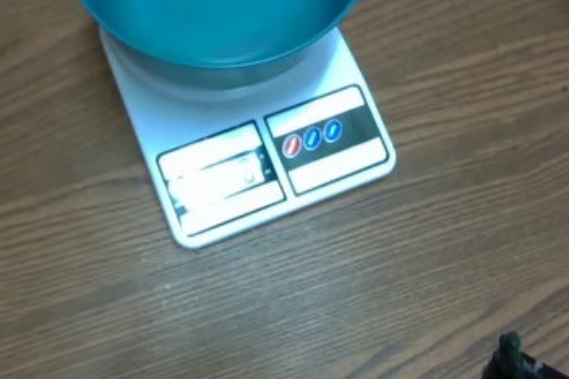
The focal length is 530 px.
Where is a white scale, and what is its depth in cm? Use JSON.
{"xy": [256, 149], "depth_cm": 33.4}
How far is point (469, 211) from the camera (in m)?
0.346
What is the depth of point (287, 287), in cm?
33.0
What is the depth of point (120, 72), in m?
0.342
